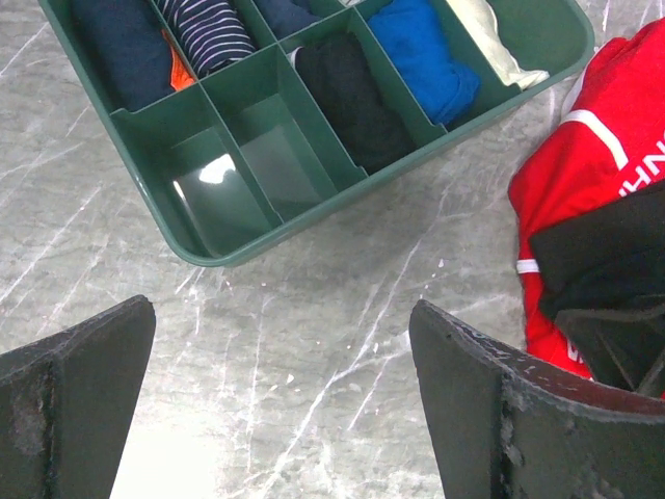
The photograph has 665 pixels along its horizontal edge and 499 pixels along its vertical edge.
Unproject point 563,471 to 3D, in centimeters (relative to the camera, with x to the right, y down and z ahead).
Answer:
(3.3, 3.1, 6.6)

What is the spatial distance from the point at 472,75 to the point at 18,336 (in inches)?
14.88

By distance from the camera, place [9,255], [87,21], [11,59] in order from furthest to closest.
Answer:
[11,59]
[9,255]
[87,21]

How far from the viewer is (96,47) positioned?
290 mm

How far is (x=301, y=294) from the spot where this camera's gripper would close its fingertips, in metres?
0.191

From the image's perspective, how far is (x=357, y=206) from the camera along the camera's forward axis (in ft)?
1.167

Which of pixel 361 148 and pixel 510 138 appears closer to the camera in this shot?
pixel 361 148

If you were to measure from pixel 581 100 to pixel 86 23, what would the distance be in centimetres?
36.3

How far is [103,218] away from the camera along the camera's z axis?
33.1cm

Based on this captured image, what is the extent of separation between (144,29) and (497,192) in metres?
0.289

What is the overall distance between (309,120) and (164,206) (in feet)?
0.390

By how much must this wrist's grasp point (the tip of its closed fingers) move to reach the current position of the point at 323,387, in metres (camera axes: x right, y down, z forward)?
(0.011, 0.082, 0.180)

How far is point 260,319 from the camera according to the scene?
331 mm

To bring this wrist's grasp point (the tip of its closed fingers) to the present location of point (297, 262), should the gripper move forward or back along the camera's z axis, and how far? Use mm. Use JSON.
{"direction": "forward", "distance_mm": 194}

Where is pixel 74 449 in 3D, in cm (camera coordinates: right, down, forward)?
(-5.6, 4.3, 9.2)

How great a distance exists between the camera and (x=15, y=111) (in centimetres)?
33.7

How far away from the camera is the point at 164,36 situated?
30.3cm

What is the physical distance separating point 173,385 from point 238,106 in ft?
0.705

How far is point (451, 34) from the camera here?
0.327 meters

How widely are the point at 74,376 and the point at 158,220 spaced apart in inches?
6.78

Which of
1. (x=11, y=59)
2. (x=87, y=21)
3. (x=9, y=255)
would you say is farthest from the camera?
(x=11, y=59)

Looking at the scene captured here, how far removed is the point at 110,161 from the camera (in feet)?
1.113

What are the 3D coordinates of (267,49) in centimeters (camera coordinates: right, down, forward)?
(-4.4, -13.3, 29.6)

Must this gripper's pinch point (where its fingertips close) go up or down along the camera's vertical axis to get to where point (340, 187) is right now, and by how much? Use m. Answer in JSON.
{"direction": "up", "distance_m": 0.065}

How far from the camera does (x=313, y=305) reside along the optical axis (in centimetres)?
33.8

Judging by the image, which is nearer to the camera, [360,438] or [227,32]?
[227,32]

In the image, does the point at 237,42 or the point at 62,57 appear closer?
the point at 237,42
